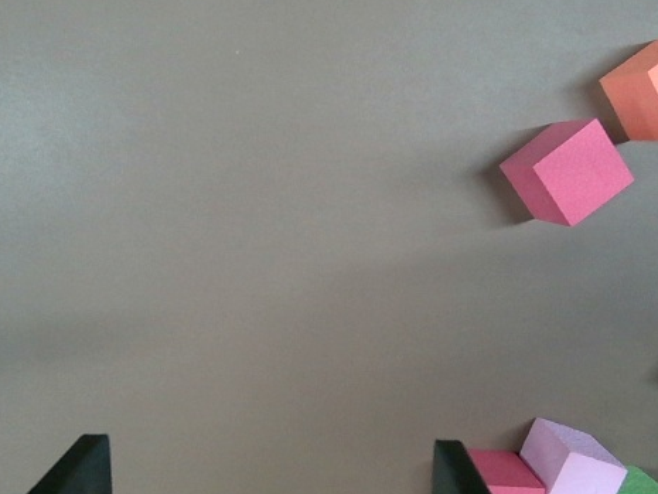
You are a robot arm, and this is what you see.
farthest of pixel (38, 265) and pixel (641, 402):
Pixel (641, 402).
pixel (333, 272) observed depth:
47.5 centimetres.
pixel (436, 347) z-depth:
50.0 centimetres.
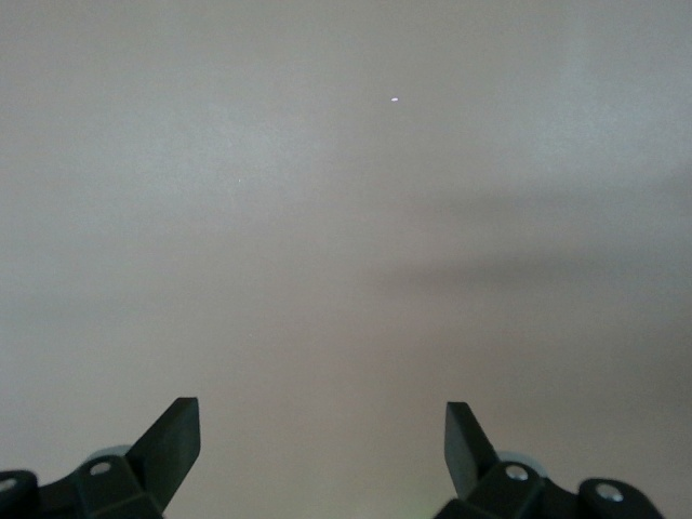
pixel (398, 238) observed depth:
58.8 centimetres.
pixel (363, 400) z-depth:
64.1 centimetres.
